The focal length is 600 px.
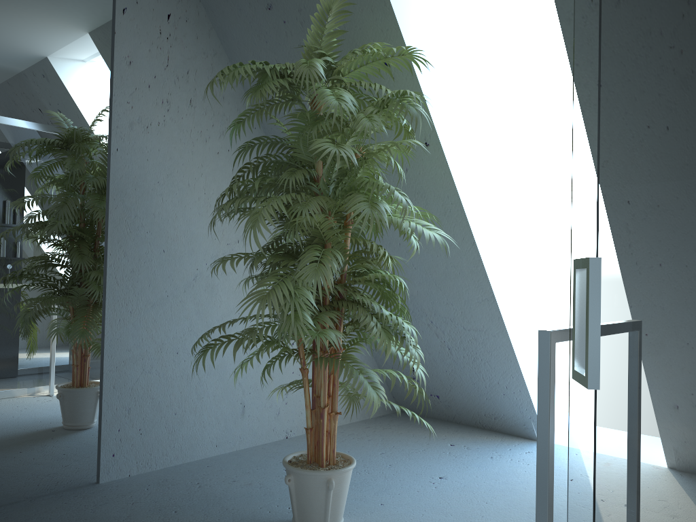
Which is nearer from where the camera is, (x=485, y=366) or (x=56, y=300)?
(x=56, y=300)

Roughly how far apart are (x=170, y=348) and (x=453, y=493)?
5.02ft

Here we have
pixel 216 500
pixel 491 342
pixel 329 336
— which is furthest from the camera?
pixel 491 342

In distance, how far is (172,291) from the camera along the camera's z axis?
9.95 ft

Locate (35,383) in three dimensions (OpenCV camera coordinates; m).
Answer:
(-1.33, 0.52, 2.57)

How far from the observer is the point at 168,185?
3.01 m

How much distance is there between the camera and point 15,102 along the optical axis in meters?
2.51

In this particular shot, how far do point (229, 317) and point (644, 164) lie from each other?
279cm

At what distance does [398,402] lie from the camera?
4.34m

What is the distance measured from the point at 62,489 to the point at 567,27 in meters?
2.80

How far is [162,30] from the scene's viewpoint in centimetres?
299

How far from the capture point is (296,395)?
3654mm

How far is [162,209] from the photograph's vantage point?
2991 mm

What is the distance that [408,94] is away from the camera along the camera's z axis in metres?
1.95

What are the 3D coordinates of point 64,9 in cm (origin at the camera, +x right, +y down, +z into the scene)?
(-125, -111, 266)

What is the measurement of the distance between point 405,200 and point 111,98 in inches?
64.3

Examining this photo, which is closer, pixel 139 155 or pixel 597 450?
pixel 597 450

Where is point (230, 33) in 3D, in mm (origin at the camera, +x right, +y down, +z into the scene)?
(-616, -1194, 3165)

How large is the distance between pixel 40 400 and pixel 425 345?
2161 millimetres

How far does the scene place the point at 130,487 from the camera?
8.90 feet

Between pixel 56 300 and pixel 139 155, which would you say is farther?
pixel 139 155

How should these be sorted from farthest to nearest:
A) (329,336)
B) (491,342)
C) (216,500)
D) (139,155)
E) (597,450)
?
(491,342), (139,155), (216,500), (329,336), (597,450)

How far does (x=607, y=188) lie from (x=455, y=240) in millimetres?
2404
